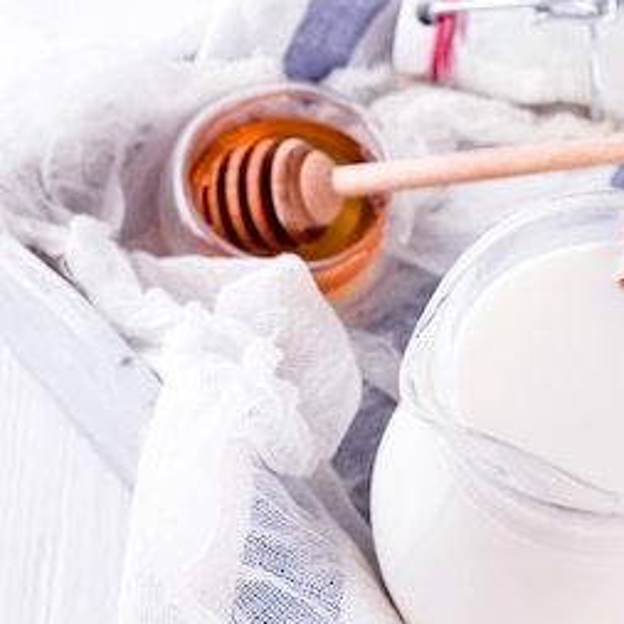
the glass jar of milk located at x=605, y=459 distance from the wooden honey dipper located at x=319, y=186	0.183 meters
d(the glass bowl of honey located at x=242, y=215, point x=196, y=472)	0.132 meters
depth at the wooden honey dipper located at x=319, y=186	0.852 meters
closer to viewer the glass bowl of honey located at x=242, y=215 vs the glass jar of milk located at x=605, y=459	the glass jar of milk
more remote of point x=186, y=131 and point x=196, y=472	point x=186, y=131
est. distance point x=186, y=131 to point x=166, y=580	0.185 meters
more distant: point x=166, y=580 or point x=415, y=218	point x=415, y=218
